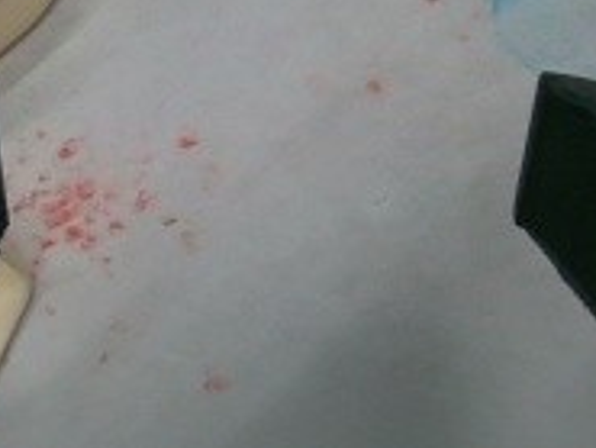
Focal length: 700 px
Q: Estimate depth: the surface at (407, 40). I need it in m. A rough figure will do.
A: 0.17 m.
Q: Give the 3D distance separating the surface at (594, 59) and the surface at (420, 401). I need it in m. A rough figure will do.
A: 0.08 m.
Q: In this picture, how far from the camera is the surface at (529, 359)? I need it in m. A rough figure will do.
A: 0.13 m.
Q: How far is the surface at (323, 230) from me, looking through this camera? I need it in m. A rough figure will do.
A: 0.15 m.
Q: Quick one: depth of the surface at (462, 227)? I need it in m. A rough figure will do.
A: 0.14 m.
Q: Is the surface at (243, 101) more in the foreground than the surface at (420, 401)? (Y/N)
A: N.
